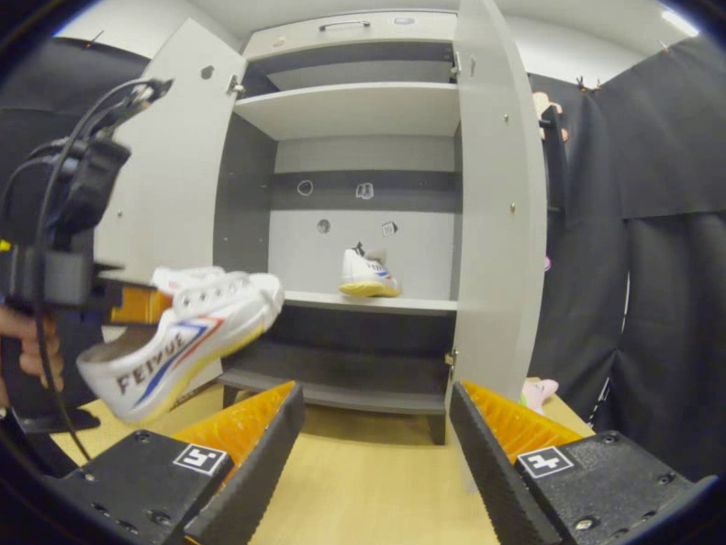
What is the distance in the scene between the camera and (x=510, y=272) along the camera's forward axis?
0.743 feet

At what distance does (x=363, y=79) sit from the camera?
2.080ft

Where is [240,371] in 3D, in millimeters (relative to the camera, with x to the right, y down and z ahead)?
(-265, 241, 562)

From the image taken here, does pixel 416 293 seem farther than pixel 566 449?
Yes

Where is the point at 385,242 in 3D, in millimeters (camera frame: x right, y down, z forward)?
(55, -86, 733)

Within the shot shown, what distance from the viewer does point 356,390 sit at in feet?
1.710

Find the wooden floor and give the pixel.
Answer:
(366, 496)

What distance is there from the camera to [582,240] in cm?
86.2

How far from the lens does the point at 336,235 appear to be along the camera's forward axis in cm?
75.7

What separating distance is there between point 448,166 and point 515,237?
546 millimetres

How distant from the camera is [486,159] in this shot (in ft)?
0.984

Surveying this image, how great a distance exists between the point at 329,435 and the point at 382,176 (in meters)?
0.699

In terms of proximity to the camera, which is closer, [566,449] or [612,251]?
[566,449]

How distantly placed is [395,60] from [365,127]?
8.77 inches

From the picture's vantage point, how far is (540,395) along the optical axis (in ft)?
2.018

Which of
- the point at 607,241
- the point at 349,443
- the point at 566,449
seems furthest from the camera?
the point at 607,241

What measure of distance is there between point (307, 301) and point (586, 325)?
102.5cm

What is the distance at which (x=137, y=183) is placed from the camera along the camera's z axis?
1.045 feet
